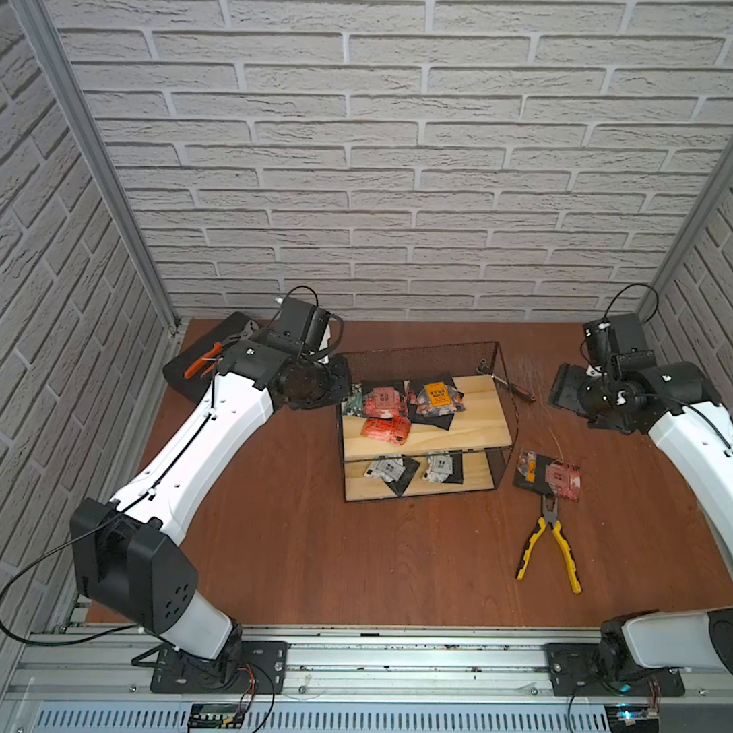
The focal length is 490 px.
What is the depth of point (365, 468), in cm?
95.1
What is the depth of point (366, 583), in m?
0.84
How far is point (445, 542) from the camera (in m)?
0.89
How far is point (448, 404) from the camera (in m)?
0.86
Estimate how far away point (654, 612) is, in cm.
67.7
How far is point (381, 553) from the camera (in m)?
0.87
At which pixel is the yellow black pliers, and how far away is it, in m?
(549, 503), 0.923 m
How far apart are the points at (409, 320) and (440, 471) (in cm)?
45.0
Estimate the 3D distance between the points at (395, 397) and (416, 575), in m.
0.31
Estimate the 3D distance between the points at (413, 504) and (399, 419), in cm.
19.3
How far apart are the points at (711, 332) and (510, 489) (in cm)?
52.5
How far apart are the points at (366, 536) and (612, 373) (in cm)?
51.9
